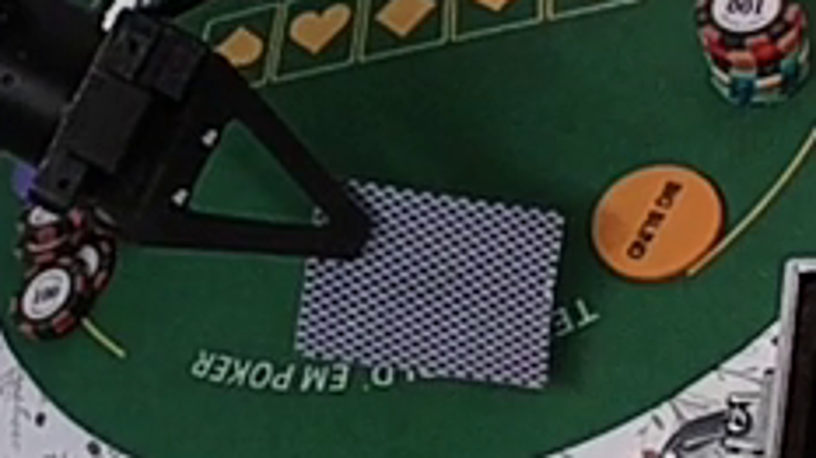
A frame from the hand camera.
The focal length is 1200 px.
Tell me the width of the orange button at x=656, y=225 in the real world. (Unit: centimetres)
Probably around 4.8 centimetres.

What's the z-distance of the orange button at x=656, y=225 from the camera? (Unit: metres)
Estimated at 0.424 metres.

